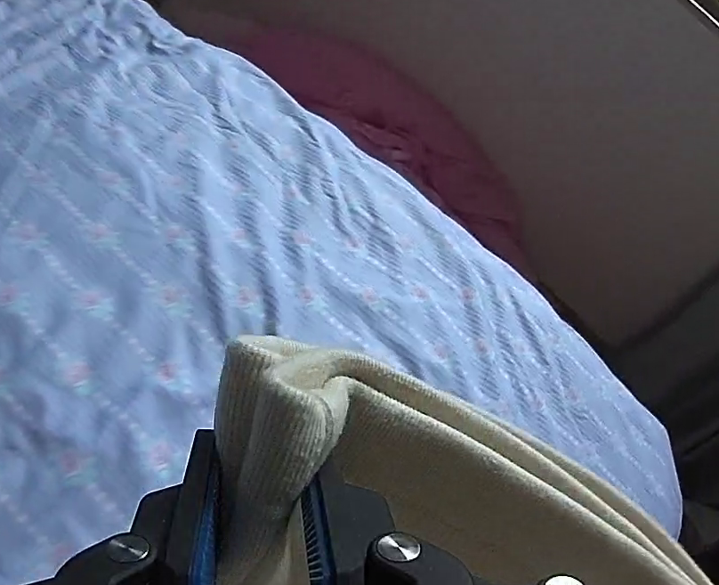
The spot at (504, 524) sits 12.2 cm from the camera.
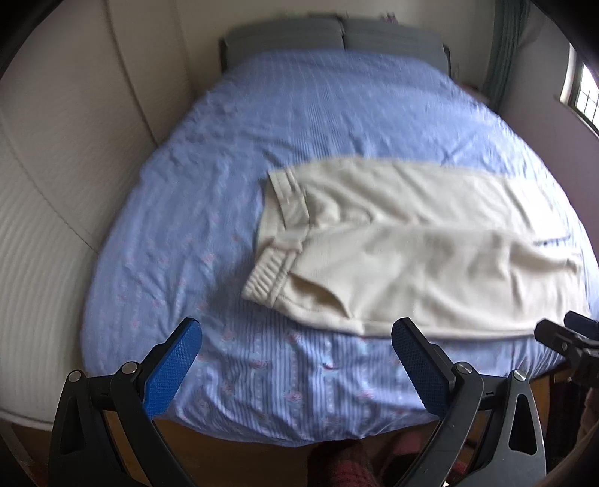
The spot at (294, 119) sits 61.5 cm from the camera.
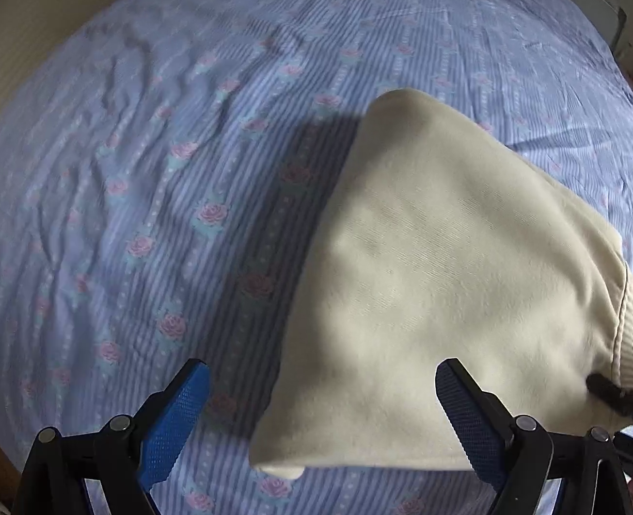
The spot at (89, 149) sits 23.0 cm from the camera.
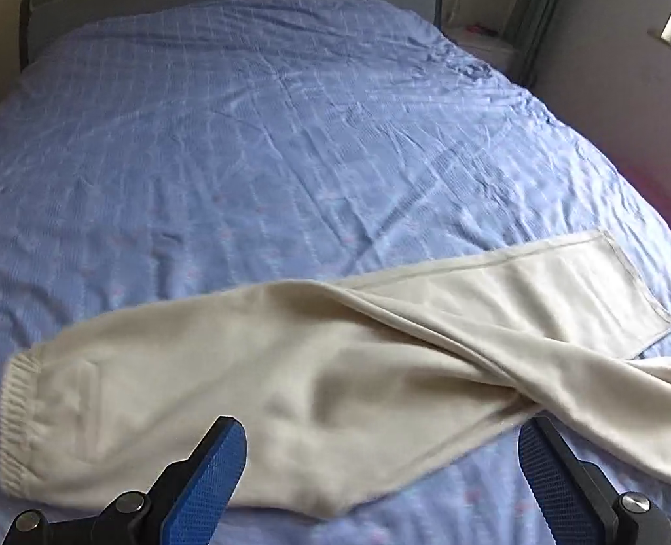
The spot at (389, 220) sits 57.4 cm from the camera.
